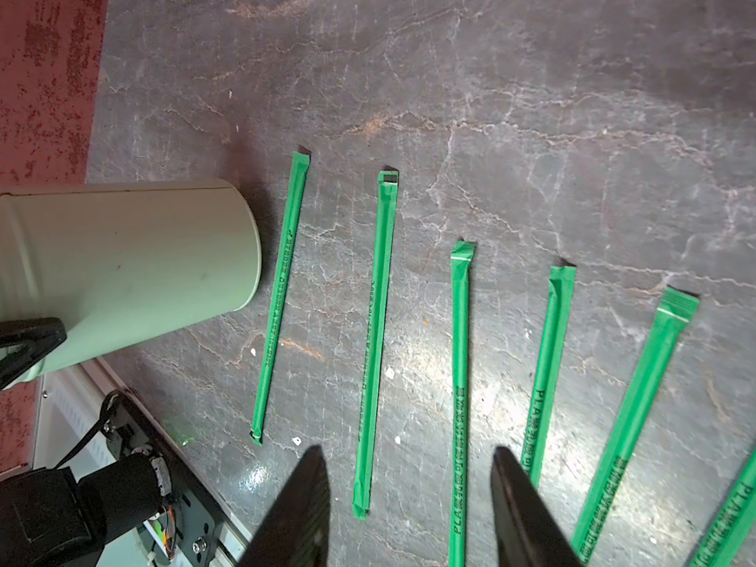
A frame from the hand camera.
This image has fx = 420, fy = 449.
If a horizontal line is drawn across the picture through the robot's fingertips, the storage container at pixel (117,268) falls above it.
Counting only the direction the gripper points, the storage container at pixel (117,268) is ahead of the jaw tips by 148mm.
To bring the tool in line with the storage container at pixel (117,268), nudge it left.
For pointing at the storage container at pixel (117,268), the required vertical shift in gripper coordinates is down.
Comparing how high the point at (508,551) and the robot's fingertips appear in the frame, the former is lower.
